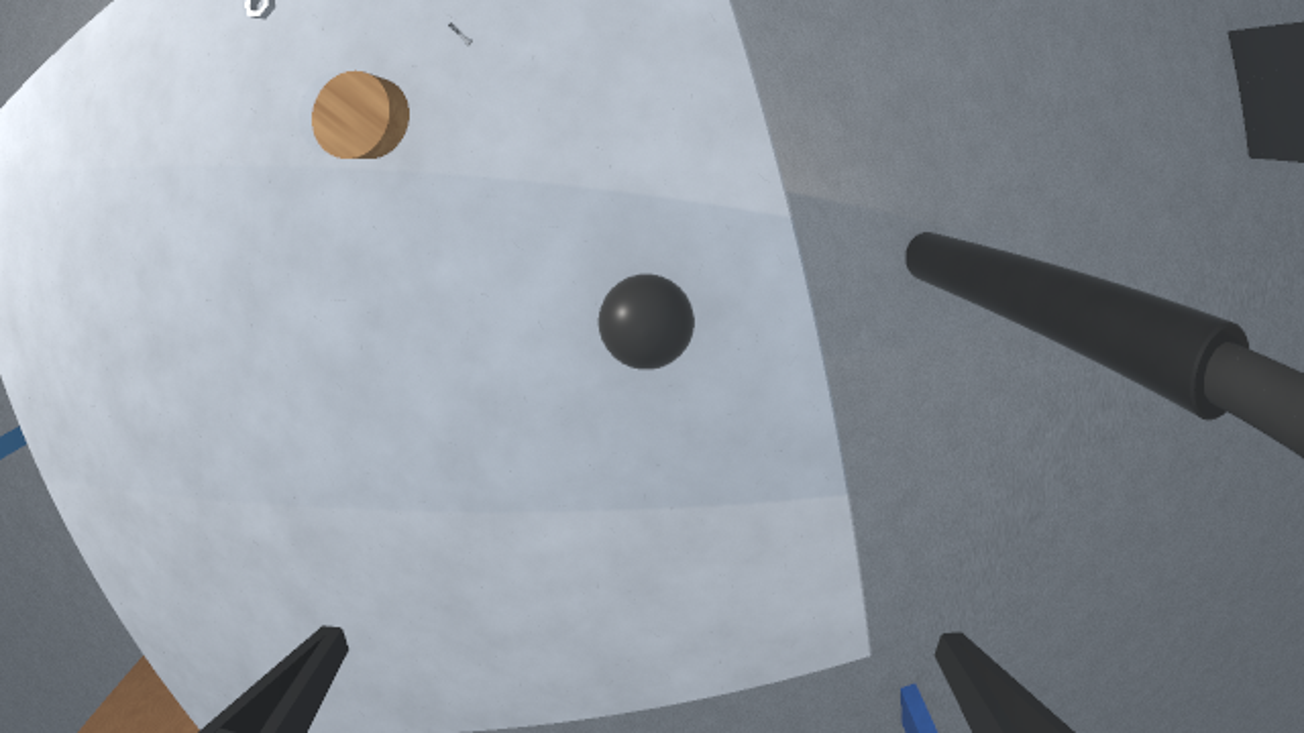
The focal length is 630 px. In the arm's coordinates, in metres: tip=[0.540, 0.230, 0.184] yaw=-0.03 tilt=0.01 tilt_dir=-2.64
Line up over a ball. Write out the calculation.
Ball: pixel (646, 322)
Spot straight below the gripper: (650, 310)
Gap right in the image ~ -0.002 m
Gap up in the image ~ -0.006 m
Image right, in the arm's axes = (cos(yaw), sin(yaw)) = (cos(-0.03), sin(-0.03)) = (1.000, -0.030)
Image up, in the arm's axes = (-sin(yaw), cos(yaw)) = (0.030, 1.000)
Move = gap right * image right + gap up * image up = -0.002 * (1.000, -0.030) + (-0.006) * (0.030, 1.000) = (-0.002, -0.006) m
New position = tip + move = (0.540, 0.230) + (-0.002, -0.006) = (0.538, 0.224) m
Length of the move = sqrt((-0.002)**2 + (-0.006)**2) = 0.006 m
Already lined up (within 0.02 m)? 0.006 < 0.02, so yes
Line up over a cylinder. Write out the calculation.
Cylinder: pixel (359, 117)
Spot straight below the gripper: (650, 310)
Gap right in the image ~ -0.177 m
Gap up in the image ~ 0.115 m
Image right, in the arm's axes = (cos(yaw), sin(yaw)) = (cos(-0.03), sin(-0.03)) = (1.000, -0.030)
Image up, in the arm's axes = (-sin(yaw), cos(yaw)) = (0.030, 1.000)
Move = gap right * image right + gap up * image up = -0.177 * (1.000, -0.030) + 0.115 * (0.030, 1.000) = (-0.174, 0.120) m
New position = tip + move = (0.540, 0.230) + (-0.174, 0.120) = (0.366, 0.350) m
Length of the move = sqrt((-0.174)**2 + 0.120**2) = 0.211 m
Already lined up (within 0.02 m)? 0.211 >= 0.02, so no
